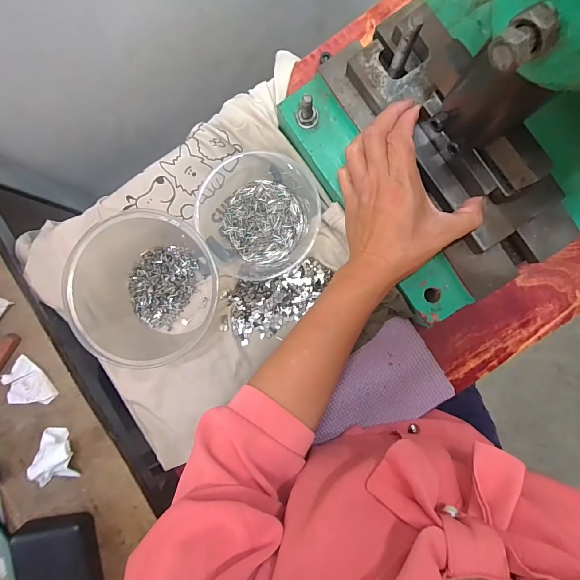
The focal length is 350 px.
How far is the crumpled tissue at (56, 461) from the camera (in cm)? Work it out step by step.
Endpoints: (45, 429), (44, 486)
Physical size ~ 5.7 cm
Apparent size = sqrt((45 - 44)**2 + (486 - 429)**2) = 57 px
Distance = focal length * physical size / apparent size = 350 * 5.7 / 57 = 35.0 cm
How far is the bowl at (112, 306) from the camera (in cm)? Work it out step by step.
Endpoints: (140, 209), (140, 369)
Physical size ~ 16.4 cm
Apparent size = 369 - 209 = 160 px
Distance = focal length * physical size / apparent size = 350 * 16.4 / 160 = 35.9 cm
